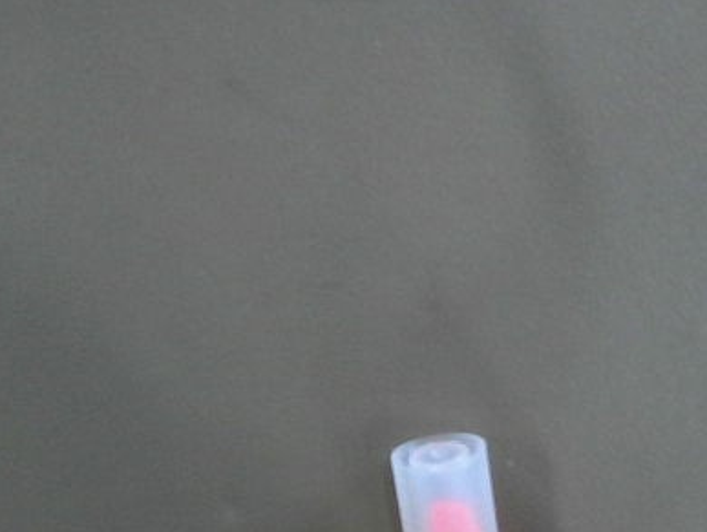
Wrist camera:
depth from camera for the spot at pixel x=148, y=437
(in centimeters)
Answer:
14.7 centimetres.
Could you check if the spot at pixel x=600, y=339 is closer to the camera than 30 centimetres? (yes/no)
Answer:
Yes.
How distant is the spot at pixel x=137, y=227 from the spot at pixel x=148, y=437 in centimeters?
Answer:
3.6 centimetres.
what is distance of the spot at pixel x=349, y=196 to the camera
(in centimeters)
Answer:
13.9 centimetres.
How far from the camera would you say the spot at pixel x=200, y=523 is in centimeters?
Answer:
14.9 centimetres.
